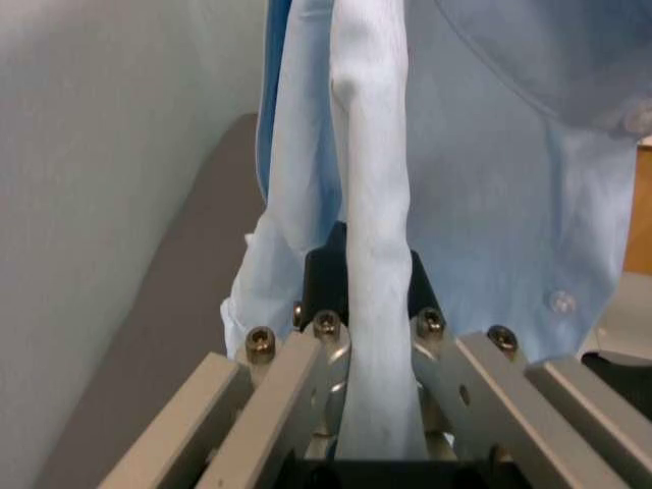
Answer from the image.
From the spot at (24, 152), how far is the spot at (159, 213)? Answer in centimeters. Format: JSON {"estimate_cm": 25.8}
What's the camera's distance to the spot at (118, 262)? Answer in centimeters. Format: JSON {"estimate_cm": 61.5}
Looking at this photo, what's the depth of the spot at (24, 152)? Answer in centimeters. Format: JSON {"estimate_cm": 46.6}
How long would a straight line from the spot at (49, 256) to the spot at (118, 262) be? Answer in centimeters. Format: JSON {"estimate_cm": 12.2}
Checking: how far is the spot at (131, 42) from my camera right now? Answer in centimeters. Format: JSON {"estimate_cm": 62.4}
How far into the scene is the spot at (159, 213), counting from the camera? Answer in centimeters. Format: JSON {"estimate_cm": 70.8}
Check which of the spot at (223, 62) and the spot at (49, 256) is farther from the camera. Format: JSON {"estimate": "spot at (223, 62)"}
